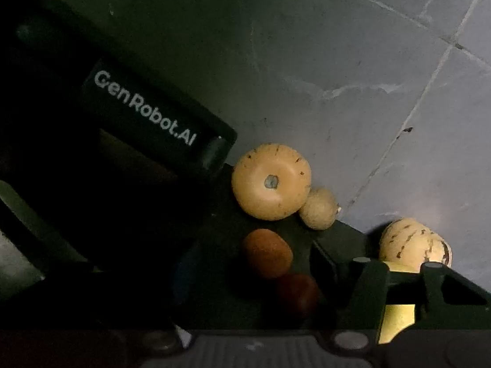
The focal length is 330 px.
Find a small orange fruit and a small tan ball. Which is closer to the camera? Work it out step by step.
Small orange fruit: at (268, 253), depth ≈ 16.0 cm
Small tan ball: at (319, 209), depth ≈ 19.3 cm
Depths: 16.0 < 19.3
Answer: small orange fruit
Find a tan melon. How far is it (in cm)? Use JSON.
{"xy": [270, 182], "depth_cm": 18.4}
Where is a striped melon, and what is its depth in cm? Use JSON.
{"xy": [414, 244], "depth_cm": 16.6}
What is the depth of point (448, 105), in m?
0.15
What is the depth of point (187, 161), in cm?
10.6
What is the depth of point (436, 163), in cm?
16.7
